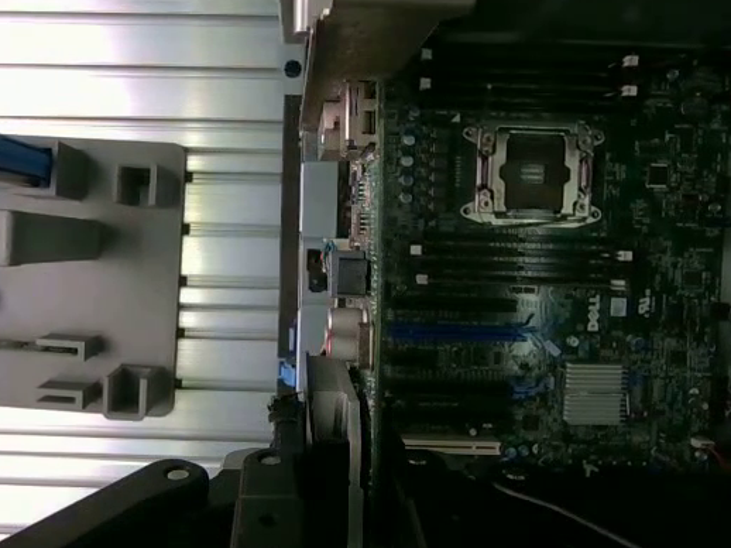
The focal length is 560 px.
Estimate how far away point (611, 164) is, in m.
0.398
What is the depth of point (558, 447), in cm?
40.6
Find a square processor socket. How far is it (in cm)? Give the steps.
Position in the image: (534, 165)
Edge pixels: (475, 172), (591, 175)
Size in pixels = sqrt((591 - 475)^2 + (175 - 172)^2) = 116 px
Physical size: about 8.3 cm
Depth = focal length * physical size / size in pixels = 560 * 8.3 / 116 = 40.1 cm
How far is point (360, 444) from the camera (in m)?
0.120
